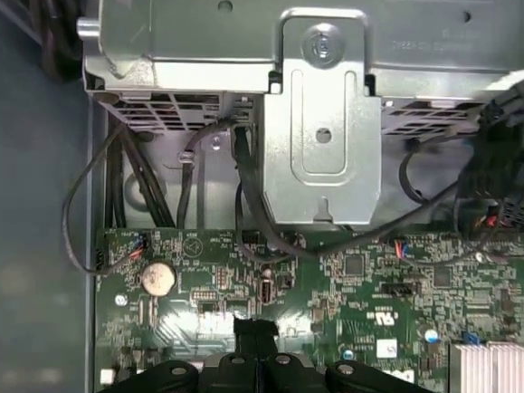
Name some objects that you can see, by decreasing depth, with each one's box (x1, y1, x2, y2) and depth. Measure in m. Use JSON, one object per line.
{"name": "black cable", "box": [176, 119, 233, 229], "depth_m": 0.240}
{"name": "black cable", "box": [121, 127, 176, 227], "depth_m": 0.236}
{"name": "black cable", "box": [104, 122, 117, 228], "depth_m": 0.235}
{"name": "black cable", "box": [235, 183, 293, 264], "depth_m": 0.224}
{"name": "black cable", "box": [401, 206, 503, 267], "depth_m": 0.223}
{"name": "black cable", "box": [452, 195, 463, 239], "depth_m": 0.222}
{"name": "silver coin cell battery", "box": [141, 261, 176, 297], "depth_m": 0.219}
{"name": "black cable", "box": [398, 135, 475, 205], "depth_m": 0.218}
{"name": "black cable", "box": [234, 129, 458, 258], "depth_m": 0.155}
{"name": "silver metal bracket", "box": [260, 8, 381, 225], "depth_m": 0.146}

